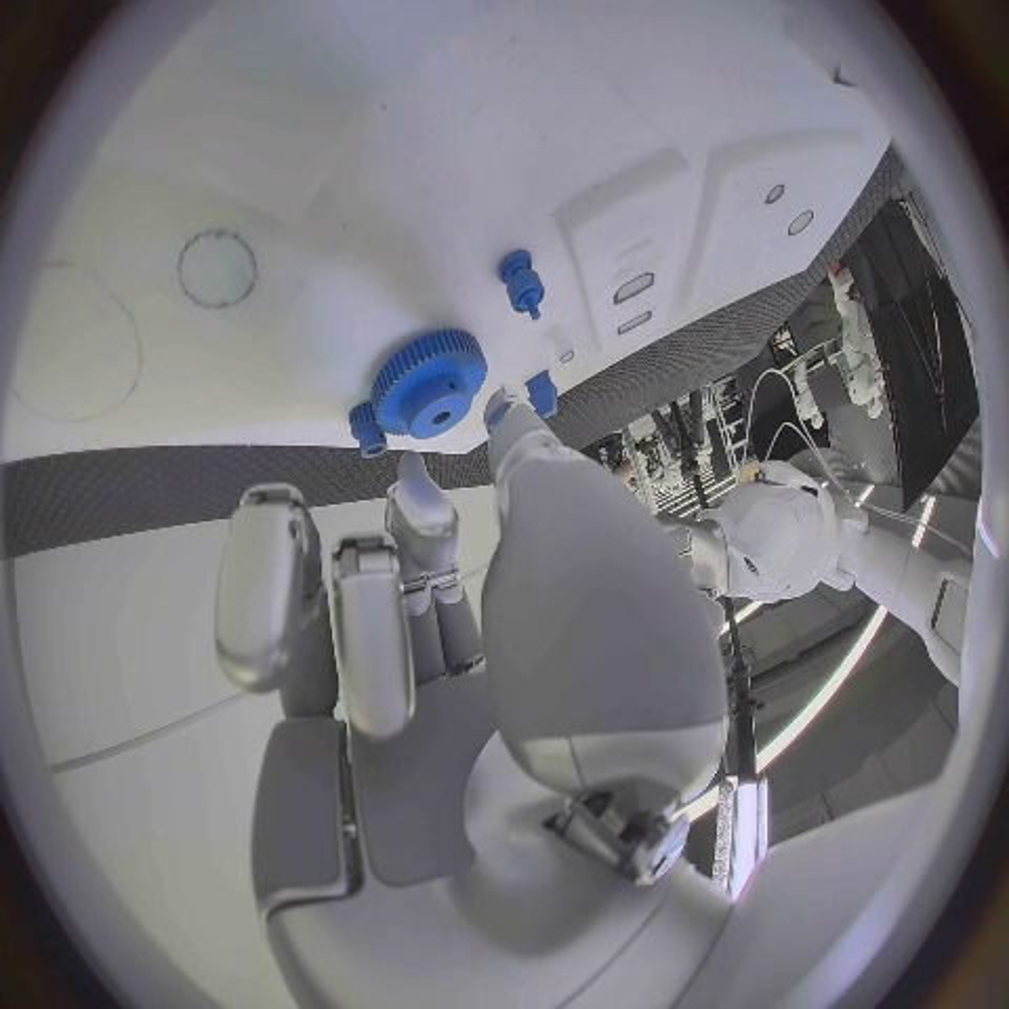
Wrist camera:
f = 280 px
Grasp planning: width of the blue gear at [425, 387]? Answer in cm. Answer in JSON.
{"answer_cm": 5.8}
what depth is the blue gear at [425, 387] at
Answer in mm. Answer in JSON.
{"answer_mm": 127}
